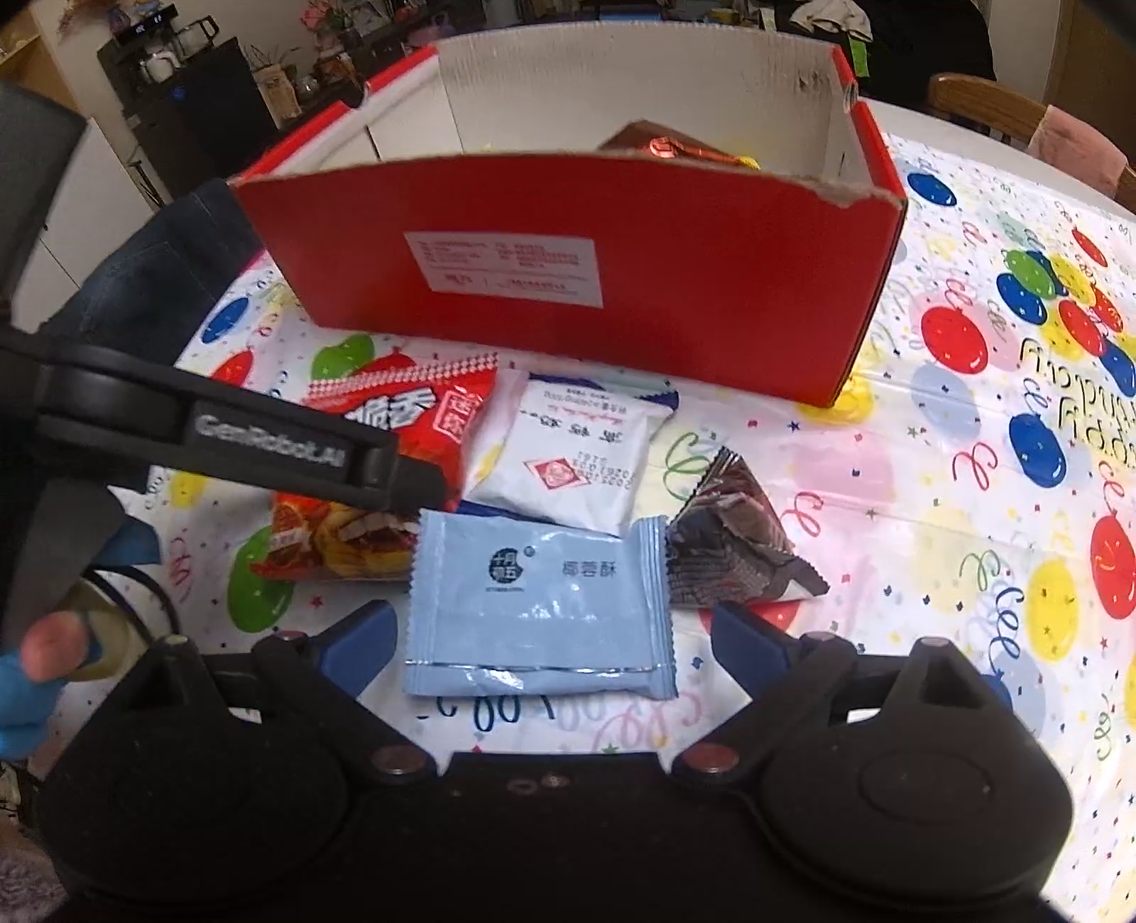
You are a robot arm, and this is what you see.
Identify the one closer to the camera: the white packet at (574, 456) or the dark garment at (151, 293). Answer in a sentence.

In the depth comparison of the white packet at (574, 456) and the dark garment at (151, 293), the closer one is the white packet.

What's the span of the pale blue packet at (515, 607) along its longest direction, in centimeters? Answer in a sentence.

The length of the pale blue packet at (515, 607) is about 8.1 centimeters.

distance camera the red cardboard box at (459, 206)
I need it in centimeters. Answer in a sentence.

The camera sees the red cardboard box at (459, 206) at a depth of 17.1 centimeters.

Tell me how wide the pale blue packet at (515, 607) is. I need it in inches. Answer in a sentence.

For the pale blue packet at (515, 607), the width is 2.1 inches.

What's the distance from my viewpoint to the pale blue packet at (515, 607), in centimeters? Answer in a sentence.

The z-distance from the camera to the pale blue packet at (515, 607) is 15.8 centimeters.

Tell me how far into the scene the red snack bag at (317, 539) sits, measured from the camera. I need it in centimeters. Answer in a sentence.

In this image, the depth of the red snack bag at (317, 539) is roughly 17.6 centimeters.

